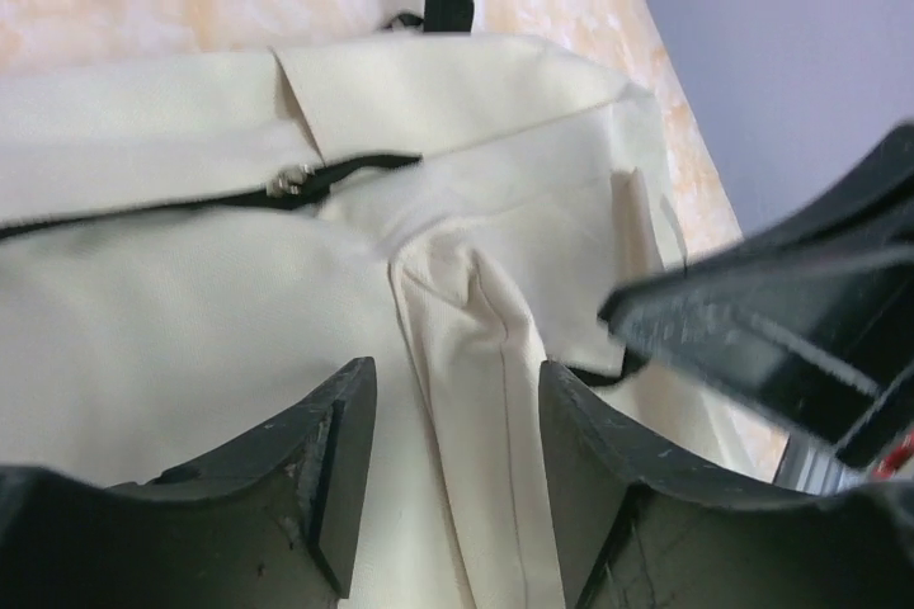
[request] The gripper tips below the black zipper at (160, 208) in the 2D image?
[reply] Yes.
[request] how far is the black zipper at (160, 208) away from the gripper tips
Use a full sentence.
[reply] The separation between the fingertips and the black zipper at (160, 208) measures 9.8 cm.
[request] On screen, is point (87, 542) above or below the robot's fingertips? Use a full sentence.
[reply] In the image, point (87, 542) is below the robot's fingertips.
